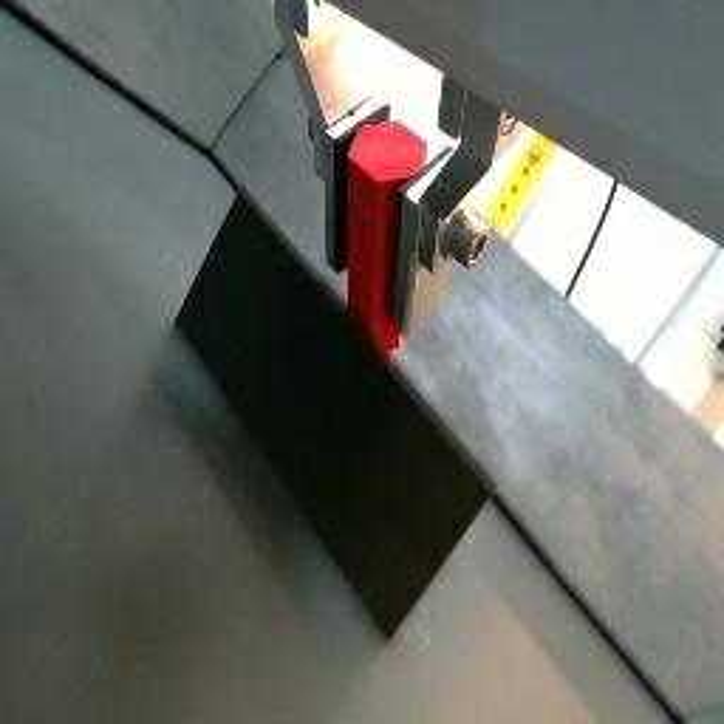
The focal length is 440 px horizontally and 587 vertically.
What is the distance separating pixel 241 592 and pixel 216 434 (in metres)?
0.05

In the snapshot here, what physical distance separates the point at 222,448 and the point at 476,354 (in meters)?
0.30

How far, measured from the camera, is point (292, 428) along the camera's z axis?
0.15 meters

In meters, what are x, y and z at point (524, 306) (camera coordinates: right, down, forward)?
(0.167, -0.043, 0.432)

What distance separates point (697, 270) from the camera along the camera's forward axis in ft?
1.50

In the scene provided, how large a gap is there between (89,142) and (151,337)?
146 millimetres

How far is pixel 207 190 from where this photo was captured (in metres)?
0.37

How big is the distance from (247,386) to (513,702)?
5.07 inches

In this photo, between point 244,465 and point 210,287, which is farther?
point 210,287

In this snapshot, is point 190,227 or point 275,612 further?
point 190,227

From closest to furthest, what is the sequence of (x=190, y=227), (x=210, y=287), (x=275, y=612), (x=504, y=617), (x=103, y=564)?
(x=103, y=564) < (x=275, y=612) < (x=210, y=287) < (x=504, y=617) < (x=190, y=227)

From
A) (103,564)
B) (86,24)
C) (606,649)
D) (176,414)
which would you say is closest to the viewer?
(103,564)

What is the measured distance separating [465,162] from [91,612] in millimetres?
103

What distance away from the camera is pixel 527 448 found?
1.179 ft

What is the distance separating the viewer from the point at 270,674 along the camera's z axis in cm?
9.5

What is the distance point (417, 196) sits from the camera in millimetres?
112

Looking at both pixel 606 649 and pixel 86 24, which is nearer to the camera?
pixel 606 649

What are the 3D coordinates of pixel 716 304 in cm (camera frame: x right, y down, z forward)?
(315.1, -39.7, 380.2)

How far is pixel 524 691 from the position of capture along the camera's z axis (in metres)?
0.17

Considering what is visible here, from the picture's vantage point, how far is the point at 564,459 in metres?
0.36

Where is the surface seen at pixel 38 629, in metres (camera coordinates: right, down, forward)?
(-0.050, 0.032, 0.070)

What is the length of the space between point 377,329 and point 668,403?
1.269 feet

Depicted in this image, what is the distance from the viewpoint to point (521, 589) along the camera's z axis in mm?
252
